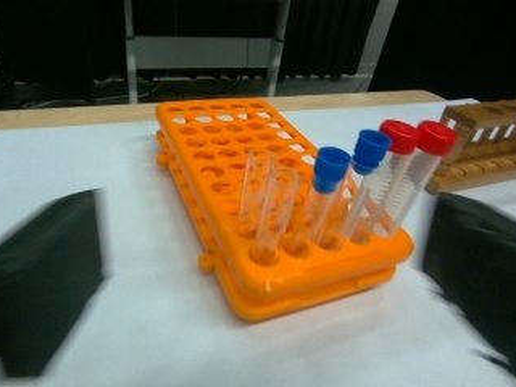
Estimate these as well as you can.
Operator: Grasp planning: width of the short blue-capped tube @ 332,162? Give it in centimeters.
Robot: 1.5 centimeters.
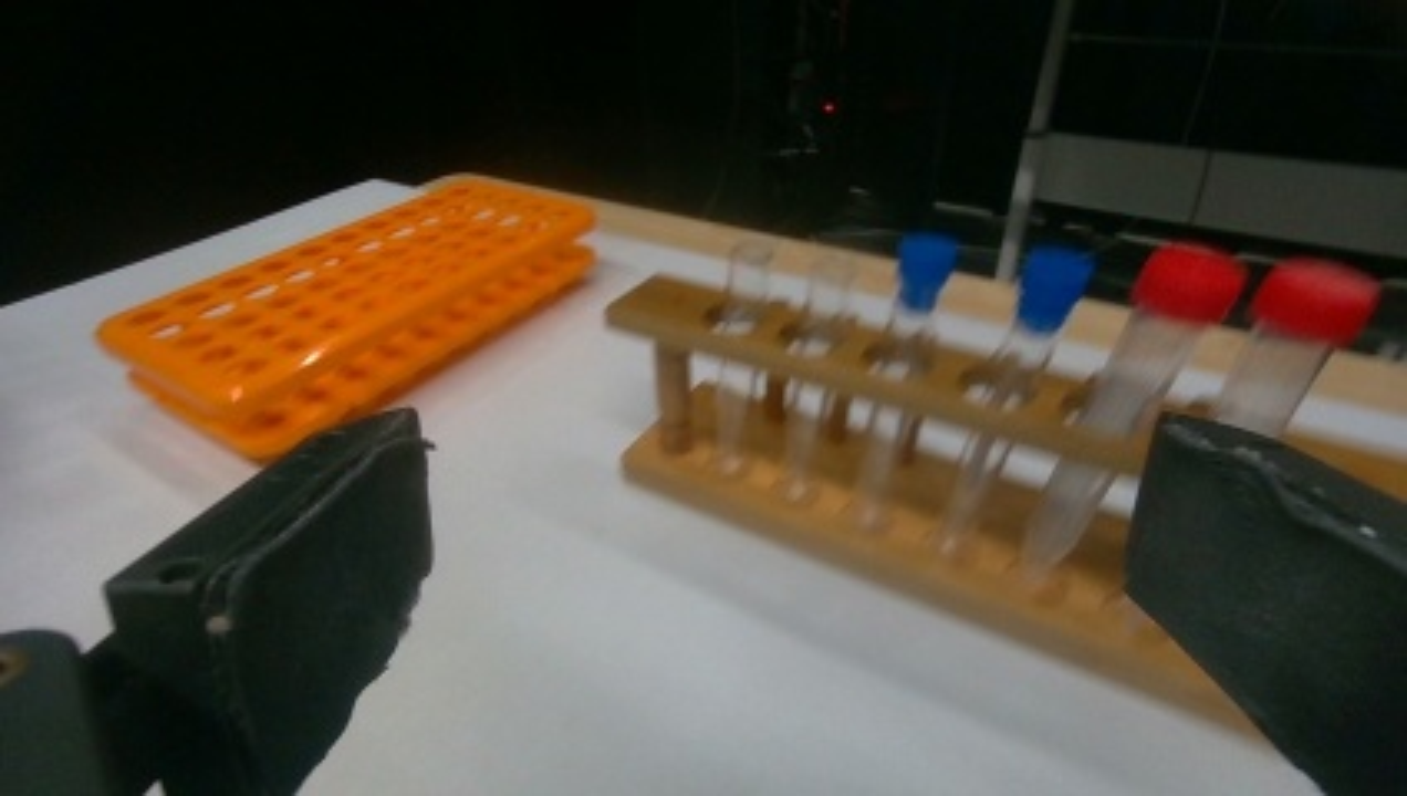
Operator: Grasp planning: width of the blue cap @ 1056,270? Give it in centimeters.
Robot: 1.6 centimeters.
